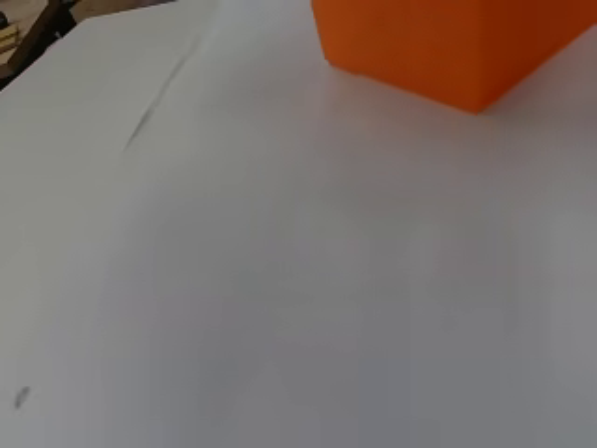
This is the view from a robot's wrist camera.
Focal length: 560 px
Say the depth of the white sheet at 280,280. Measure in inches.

approximately 13.3 in

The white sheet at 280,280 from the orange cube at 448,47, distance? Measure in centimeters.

approximately 19.2 cm

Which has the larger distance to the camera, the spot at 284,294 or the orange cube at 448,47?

the orange cube at 448,47

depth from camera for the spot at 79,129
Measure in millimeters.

approximately 578 mm

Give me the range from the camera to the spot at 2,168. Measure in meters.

approximately 0.562 m

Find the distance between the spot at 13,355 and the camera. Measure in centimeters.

approximately 35.9 cm

